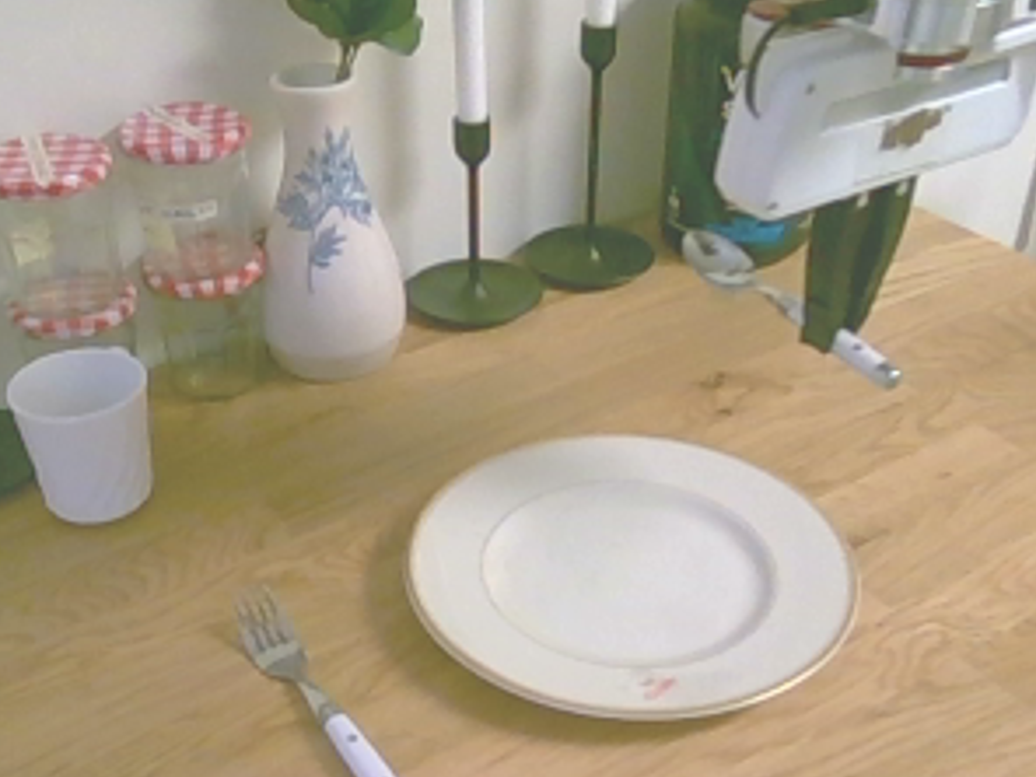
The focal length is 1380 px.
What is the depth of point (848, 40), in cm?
65.2
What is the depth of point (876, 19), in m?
0.641
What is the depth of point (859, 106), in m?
0.664
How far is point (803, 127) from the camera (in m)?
0.645
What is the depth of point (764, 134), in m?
0.645
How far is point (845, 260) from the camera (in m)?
0.730
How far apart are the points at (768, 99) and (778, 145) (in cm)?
2.1
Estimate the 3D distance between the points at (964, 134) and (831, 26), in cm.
12.5
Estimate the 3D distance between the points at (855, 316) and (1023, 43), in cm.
15.9
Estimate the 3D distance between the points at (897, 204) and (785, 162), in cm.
11.2
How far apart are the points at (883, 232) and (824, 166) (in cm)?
8.7
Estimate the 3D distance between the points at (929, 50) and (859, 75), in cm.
3.3
